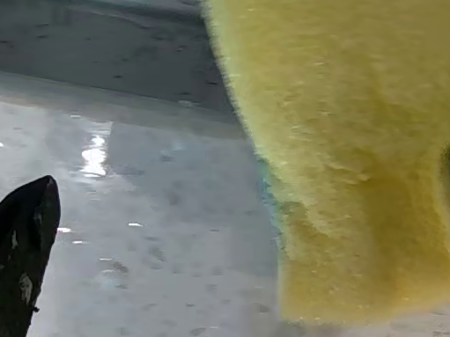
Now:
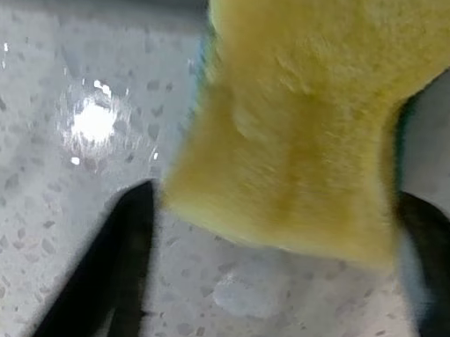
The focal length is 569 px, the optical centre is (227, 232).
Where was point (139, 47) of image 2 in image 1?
[118, 137]
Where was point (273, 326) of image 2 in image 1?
out of view
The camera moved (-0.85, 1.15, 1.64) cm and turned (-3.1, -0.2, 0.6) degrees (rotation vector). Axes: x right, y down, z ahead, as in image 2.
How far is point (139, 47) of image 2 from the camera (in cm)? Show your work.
Match in image 1: (118, 137)
Lens distortion: small
With the camera's turn undone = (118, 137) rotated by (3.1, 0.2, -0.6) degrees = (118, 106)
Disparity in y = 106 − 47 = 59 px
Pixels from centre = 106 − 232 = -126 px
Depth = (focal length × move down − pixels from centre × move ahead) / disparity = (569 × 1.15 − (-126) × 1.64) / 59 = (654.35 − (-206.64)) / 59 = 860.99 / 59 = 14.6 cm
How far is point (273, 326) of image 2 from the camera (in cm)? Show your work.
Match in image 1: out of view, so can't triangulate
Depth ≈ 17.0 cm
